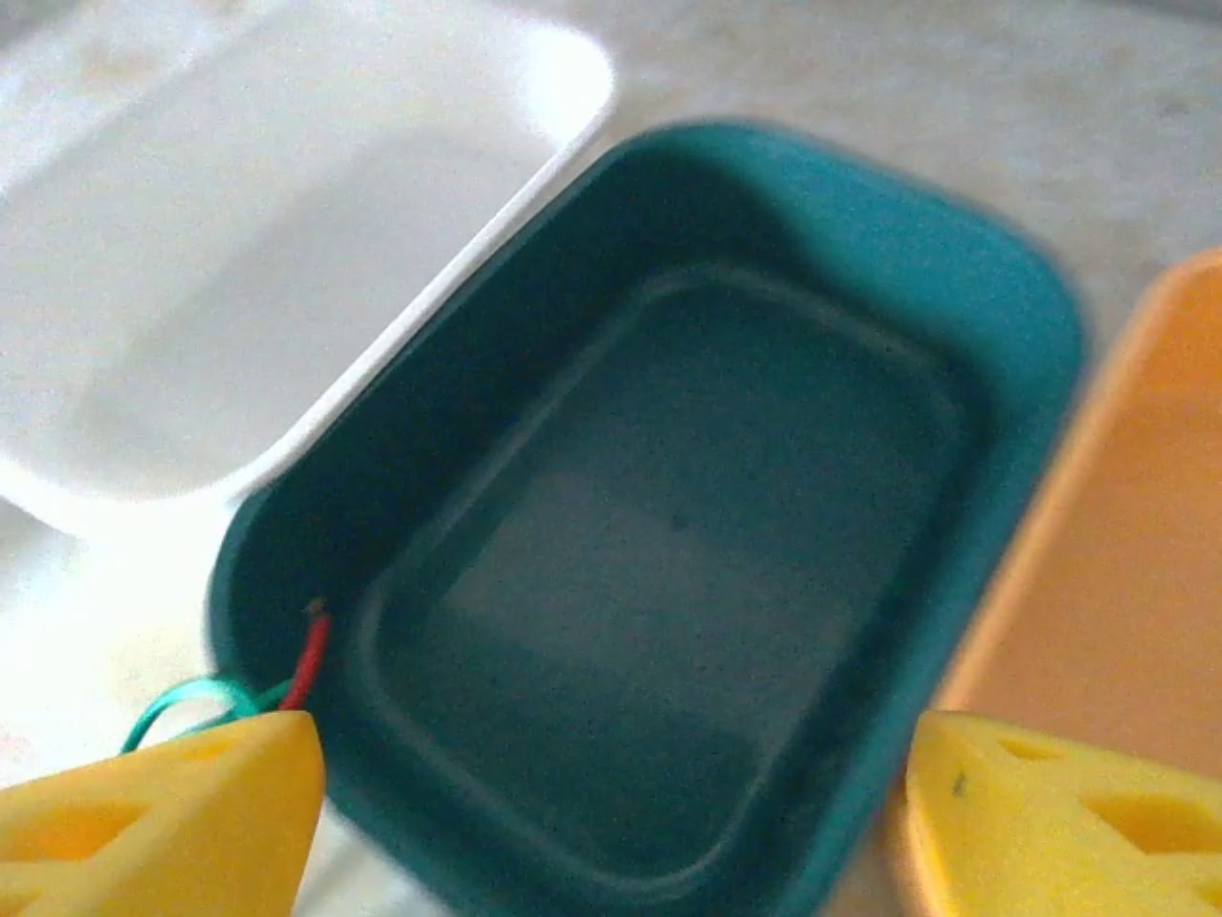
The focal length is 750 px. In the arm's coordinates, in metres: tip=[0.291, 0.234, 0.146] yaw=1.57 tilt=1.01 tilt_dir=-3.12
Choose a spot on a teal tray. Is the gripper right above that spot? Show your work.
Teal tray: at (669, 516)
Going straight down, the gripper lands at: (634, 848)
Offset right in the picture ≈ 0.014 m
Offset up in the picture ≈ 0.102 m
Picture right, in the arm's axes = (cos(yaw), sin(yaw)) = (cos(1.57), sin(1.57)) = (0.001, 1.000)
Picture up, in the arm's axes = (-sin(yaw), cos(yaw)) = (-1.000, 0.001)
Move = offset right × picture right + offset up × picture up = 0.014 × (0.001, 1.000) + 0.102 × (-1.000, 0.001) = (-0.102, 0.014) m
Target = tip + move = (0.291, 0.234) + (-0.102, 0.014) = (0.189, 0.248) m
Distance to move = √((-0.102)² + 0.014²) = 0.103 m
Lined up (within 0.02 m)? 0.103 ≥ 0.02, so no
